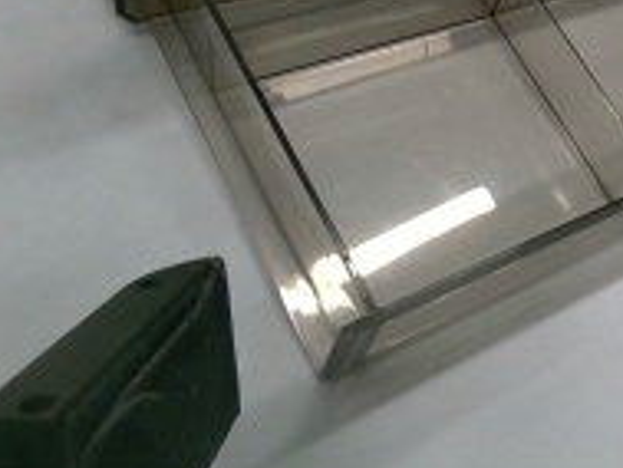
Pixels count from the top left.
I'd like the distance from the camera to the point at 608,367.
approximately 0.140 m
how far the point at 608,367 from the point at 479,70
approximately 0.078 m
What's the depth to the point at 341,321?
approximately 0.139 m
Tell me which of the point at 120,242 and the point at 479,70 is more distant from the lens.
the point at 479,70
Compare the depth of the point at 169,166 and the point at 548,34. Which is farther?
the point at 548,34
Give me the depth of the point at 57,64.
approximately 0.161 m
